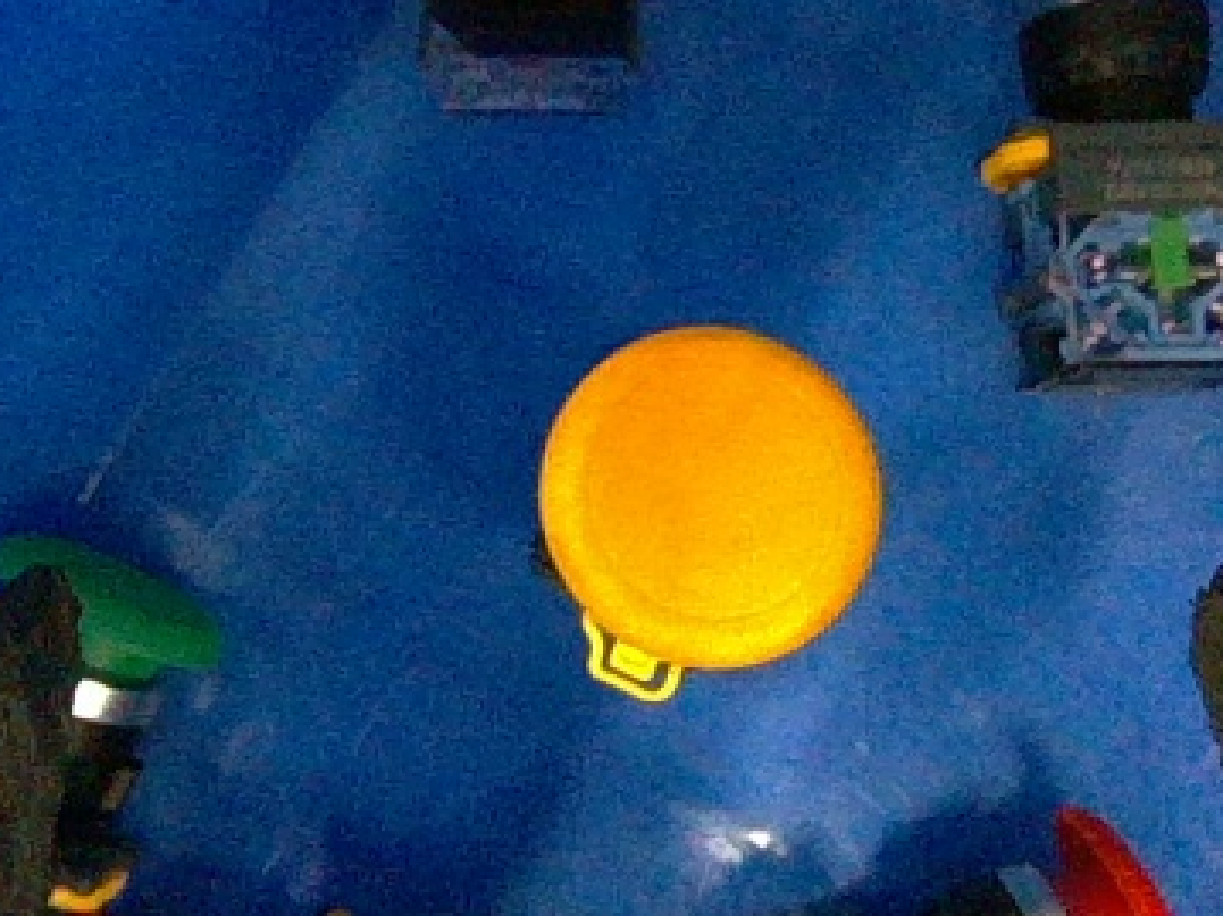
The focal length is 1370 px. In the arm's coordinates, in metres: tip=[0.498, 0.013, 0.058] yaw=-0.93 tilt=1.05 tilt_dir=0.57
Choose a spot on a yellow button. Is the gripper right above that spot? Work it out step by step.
Yellow button: at (710, 478)
Going straight down, the gripper lands at: (436, 847)
Offset right in the image ≈ 0.022 m
Offset up in the image ≈ 0.029 m
Image right, in the arm's axes = (cos(yaw), sin(yaw)) = (cos(-0.93), sin(-0.93)) = (0.598, -0.802)
Image up, in the arm's axes = (-sin(yaw), cos(yaw)) = (0.802, 0.598)
Move = offset right × image right + offset up × image up = 0.022 × (0.598, -0.802) + 0.029 × (0.802, 0.598) = (0.036, 0.000) m
Goal = tip + move = (0.498, 0.013) + (0.036, 0.000) = (0.534, 0.013) m
Length of the move = √(0.036² + 0.000²) = 0.036 m
Lined up (within 0.02 m)? 0.036 ≥ 0.02, so no
